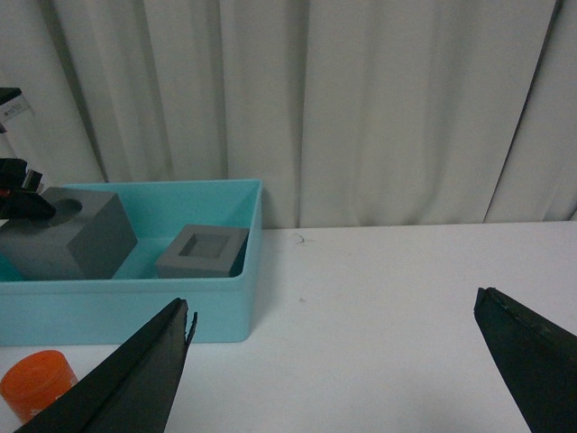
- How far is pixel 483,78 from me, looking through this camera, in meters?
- 0.476 m
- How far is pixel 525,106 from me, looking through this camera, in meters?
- 0.499 m
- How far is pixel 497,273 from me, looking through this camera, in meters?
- 0.510 m
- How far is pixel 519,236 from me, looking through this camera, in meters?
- 0.586 m
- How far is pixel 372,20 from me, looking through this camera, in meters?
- 0.442 m
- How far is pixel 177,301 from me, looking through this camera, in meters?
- 0.096 m
